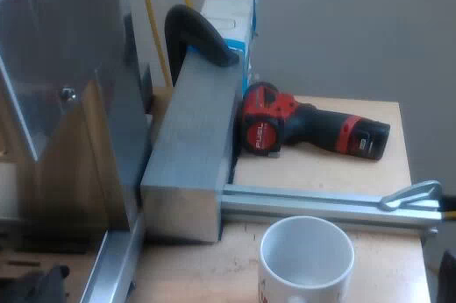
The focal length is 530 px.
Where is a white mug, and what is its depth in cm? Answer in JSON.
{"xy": [305, 268], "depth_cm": 51.5}
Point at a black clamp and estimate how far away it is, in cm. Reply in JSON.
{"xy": [198, 36], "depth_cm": 72.2}
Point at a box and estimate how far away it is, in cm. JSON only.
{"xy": [229, 10], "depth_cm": 83.0}
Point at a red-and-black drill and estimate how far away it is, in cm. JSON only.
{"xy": [312, 128], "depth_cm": 67.9}
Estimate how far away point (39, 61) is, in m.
0.325
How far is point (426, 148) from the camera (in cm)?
140.4
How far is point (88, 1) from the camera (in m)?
0.393
